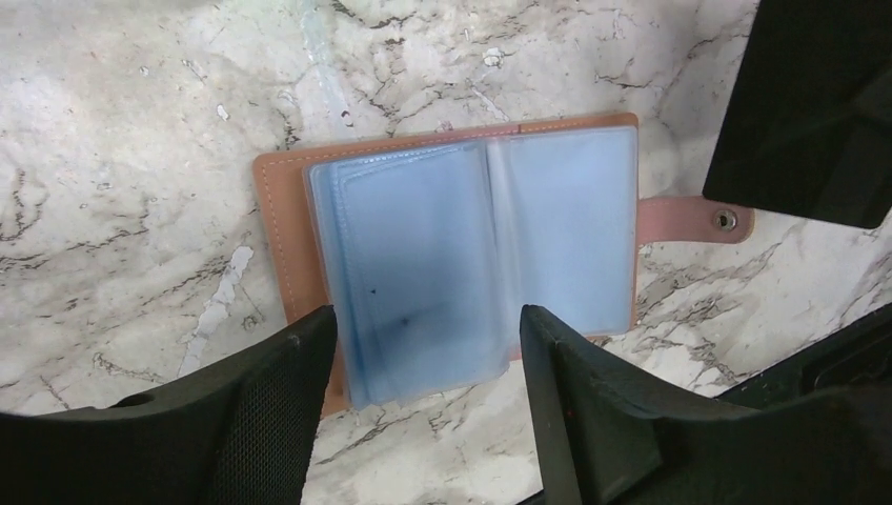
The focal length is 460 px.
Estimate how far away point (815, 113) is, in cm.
14.0
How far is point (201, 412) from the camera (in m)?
0.068
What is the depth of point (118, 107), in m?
0.139
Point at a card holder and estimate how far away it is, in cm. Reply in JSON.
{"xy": [481, 226], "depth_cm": 18.0}
